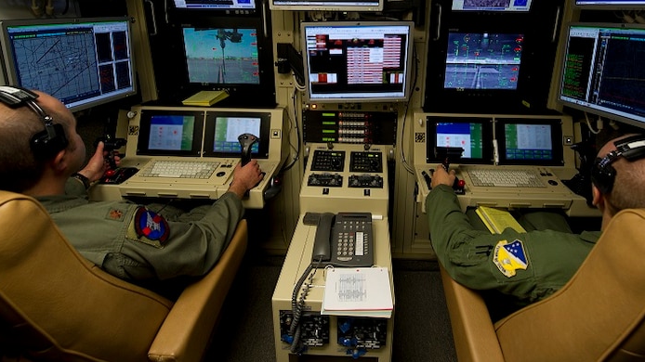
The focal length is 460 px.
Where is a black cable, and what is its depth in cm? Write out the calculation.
Position in the image: (300, 307)
Edges: (292, 352), (321, 256)
Size in the image = √((321 - 292)² + (352 - 256)²) = 100 px
Real size ≈ 27.2 cm
Depth = focal length · real size / size in the image = 460 · 27.2 / 100 = 125.1 cm
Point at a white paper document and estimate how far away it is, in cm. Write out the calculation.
Position in the image: (358, 292)
Edges: (325, 291), (391, 293)
Size in the image = √((391 - 325)² + (293 - 291)²) = 66 px
Real size ≈ 18.2 cm
Depth = focal length · real size / size in the image = 460 · 18.2 / 66 = 126.8 cm
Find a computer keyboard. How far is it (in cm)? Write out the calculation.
Position in the image: (180, 169)
Edges: (142, 171), (218, 165)
Size in the image = √((218 - 142)² + (171 - 165)²) = 76 px
Real size ≈ 30.1 cm
Depth = focal length · real size / size in the image = 460 · 30.1 / 76 = 182.2 cm
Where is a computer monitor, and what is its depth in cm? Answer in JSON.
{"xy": [634, 73], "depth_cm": 153.7}
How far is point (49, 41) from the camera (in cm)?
151.1
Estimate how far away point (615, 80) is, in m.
1.597
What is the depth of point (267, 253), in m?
2.284
